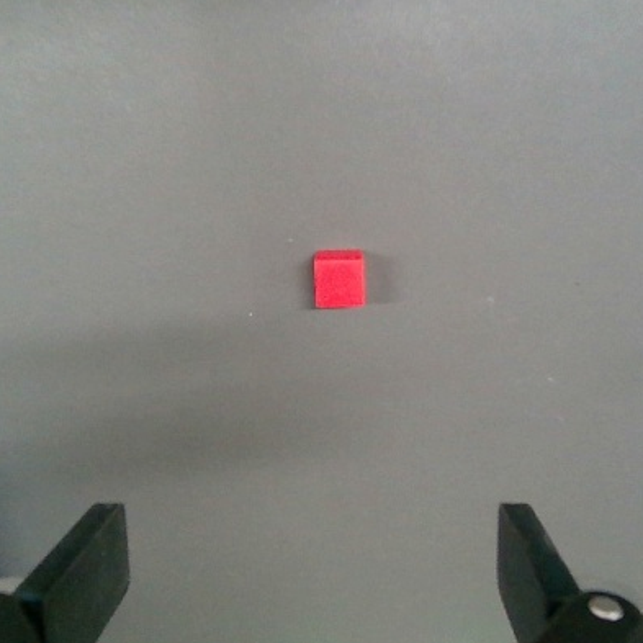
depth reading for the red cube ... 461 millimeters.
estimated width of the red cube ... 36 millimeters.
